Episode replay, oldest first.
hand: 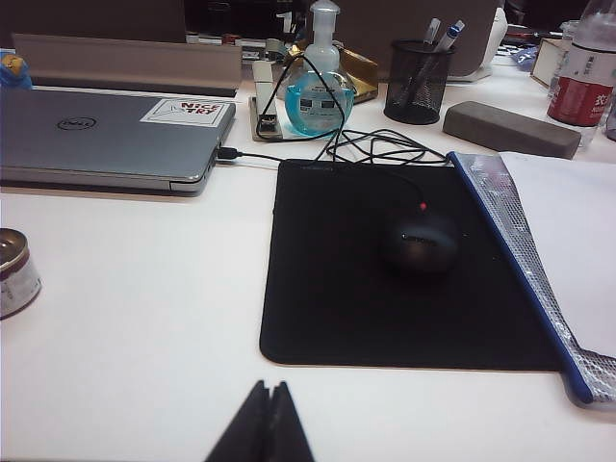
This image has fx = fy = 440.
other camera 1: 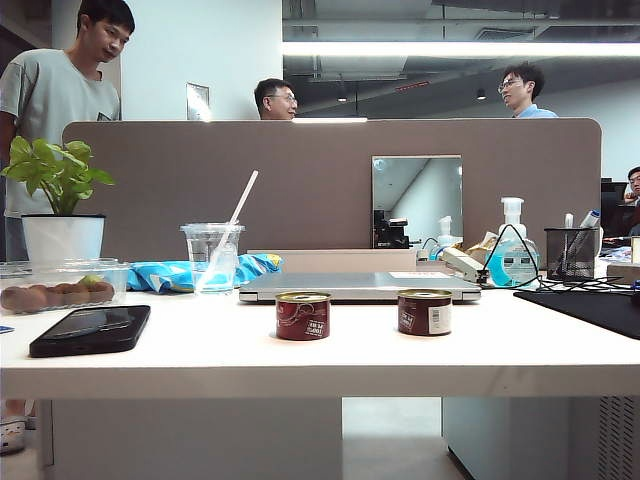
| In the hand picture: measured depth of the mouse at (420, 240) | 33.8 cm |
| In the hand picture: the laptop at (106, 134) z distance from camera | 48.2 cm |
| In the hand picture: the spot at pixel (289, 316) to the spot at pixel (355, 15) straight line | 61.7 cm |
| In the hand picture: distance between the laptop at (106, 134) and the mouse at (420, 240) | 35.9 cm |
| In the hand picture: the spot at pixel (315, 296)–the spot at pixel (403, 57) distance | 44.0 cm |
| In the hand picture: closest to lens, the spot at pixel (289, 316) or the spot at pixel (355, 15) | The spot at pixel (289, 316) |
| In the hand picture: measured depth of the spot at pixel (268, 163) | 50.0 cm |
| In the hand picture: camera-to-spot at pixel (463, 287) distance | 33.3 cm |
